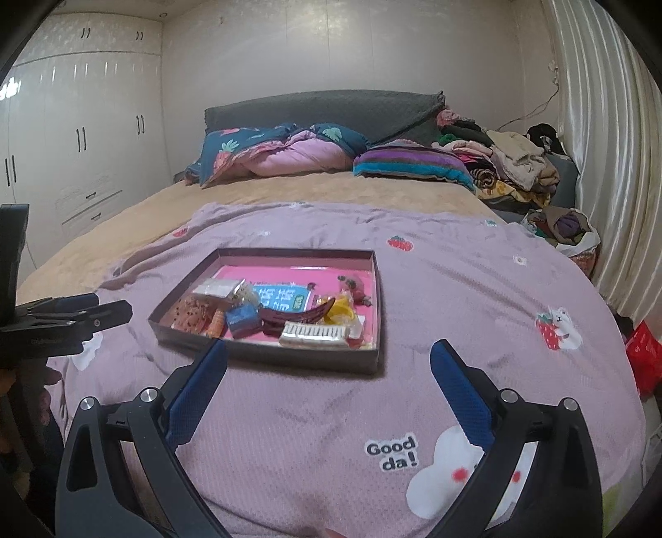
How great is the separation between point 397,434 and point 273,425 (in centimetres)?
11.9

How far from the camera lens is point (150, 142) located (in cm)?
200.0

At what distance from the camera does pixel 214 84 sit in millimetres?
1869

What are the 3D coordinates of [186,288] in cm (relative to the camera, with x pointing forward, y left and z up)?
(37.4, 23.6, -2.7)

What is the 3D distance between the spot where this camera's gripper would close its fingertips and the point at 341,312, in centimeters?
18.2

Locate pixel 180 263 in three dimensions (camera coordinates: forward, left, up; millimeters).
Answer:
(481, 320, 19)

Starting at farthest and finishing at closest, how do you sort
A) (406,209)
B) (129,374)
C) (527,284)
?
(406,209), (527,284), (129,374)

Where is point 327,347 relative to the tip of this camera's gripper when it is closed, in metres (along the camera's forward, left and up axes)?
(0.129, 0.003, -0.043)

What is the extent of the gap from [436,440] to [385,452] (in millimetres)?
49

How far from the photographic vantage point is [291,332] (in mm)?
268

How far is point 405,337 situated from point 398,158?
1095 mm

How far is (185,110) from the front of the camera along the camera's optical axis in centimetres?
201.9

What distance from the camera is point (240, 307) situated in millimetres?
325

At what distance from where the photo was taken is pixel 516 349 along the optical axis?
0.840 ft

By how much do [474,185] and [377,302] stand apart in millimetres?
1469

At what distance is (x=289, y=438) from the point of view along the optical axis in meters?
0.198

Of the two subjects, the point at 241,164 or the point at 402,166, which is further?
the point at 241,164

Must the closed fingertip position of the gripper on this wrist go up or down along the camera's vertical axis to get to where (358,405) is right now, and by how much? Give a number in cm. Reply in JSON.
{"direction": "down", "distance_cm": 9.6}

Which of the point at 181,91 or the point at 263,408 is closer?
the point at 263,408

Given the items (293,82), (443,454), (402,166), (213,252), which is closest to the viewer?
(443,454)

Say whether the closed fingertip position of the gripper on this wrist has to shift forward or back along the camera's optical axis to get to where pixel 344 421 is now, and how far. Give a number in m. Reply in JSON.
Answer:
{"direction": "forward", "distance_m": 0.084}

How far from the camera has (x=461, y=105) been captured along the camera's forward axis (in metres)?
1.648

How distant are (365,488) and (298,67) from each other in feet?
8.587

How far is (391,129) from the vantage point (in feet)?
5.858

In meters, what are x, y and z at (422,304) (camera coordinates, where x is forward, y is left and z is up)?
(0.352, -0.137, -0.048)

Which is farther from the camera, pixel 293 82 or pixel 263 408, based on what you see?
pixel 293 82

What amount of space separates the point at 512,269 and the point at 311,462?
1.571 feet
